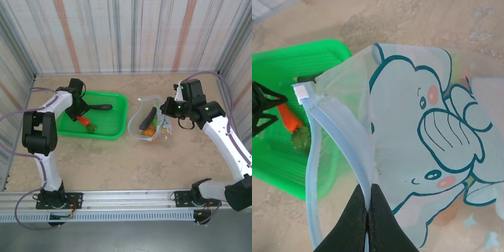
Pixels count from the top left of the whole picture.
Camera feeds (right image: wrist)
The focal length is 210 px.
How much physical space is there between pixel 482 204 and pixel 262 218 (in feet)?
1.737

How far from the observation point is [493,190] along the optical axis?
0.268 m

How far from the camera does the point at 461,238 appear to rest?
29.1cm

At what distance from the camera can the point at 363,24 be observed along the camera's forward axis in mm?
430

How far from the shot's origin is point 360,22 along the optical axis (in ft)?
1.421

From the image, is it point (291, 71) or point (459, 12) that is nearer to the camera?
point (459, 12)

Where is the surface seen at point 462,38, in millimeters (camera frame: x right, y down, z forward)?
(129, -134, 323)

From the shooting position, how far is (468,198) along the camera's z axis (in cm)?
28.4

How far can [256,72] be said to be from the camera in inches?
19.74

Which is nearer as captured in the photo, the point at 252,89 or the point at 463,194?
the point at 463,194

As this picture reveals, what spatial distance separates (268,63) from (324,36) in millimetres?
144

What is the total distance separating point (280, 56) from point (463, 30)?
0.346m

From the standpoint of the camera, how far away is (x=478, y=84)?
295 mm

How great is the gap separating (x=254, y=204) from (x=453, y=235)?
0.526m

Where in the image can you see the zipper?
(340, 139)

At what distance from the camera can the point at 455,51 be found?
32.4 centimetres

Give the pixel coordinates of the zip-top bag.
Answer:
(430, 131)

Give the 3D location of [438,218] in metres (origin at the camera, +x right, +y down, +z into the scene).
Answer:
(0.087, 0.134, 0.304)

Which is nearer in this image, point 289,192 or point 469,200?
point 469,200
